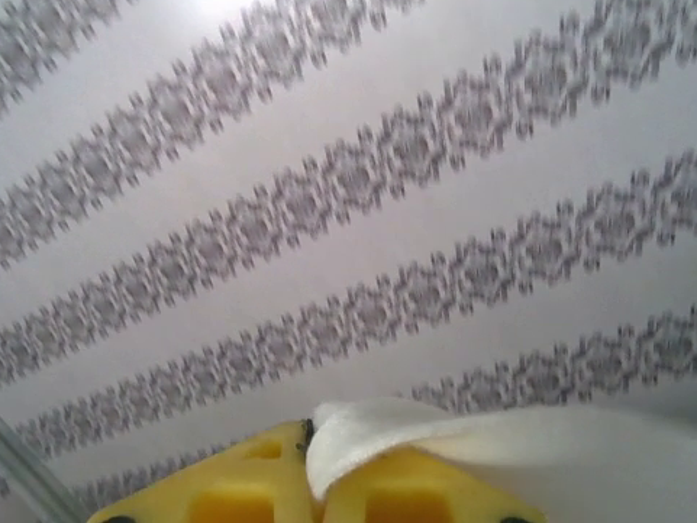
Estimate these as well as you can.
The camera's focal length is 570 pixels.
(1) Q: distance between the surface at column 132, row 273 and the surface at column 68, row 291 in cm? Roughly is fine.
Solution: ~10 cm
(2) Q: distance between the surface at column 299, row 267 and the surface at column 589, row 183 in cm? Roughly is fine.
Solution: ~28 cm
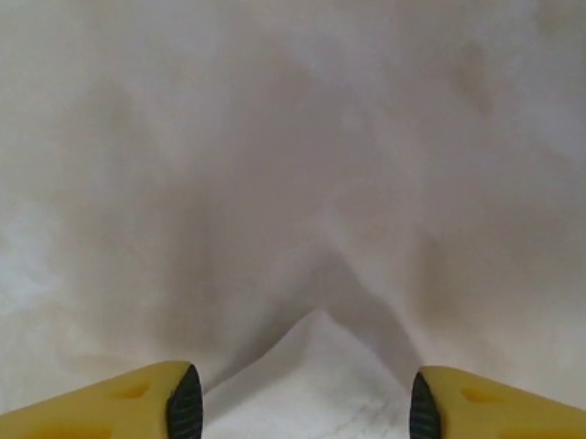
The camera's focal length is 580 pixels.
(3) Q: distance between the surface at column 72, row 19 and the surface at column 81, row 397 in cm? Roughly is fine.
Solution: ~6 cm
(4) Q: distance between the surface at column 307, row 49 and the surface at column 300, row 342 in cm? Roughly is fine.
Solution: ~5 cm
